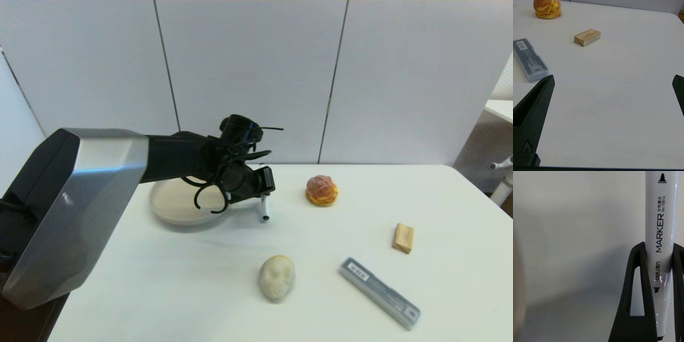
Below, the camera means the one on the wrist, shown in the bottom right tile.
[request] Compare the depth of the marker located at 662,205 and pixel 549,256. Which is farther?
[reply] Pixel 549,256
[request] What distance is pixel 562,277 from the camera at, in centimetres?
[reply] 14 cm
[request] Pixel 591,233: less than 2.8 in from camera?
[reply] Nope
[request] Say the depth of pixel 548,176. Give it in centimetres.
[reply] 13 cm
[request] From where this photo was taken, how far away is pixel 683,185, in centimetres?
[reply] 15 cm
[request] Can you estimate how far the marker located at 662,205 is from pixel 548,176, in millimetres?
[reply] 71 mm
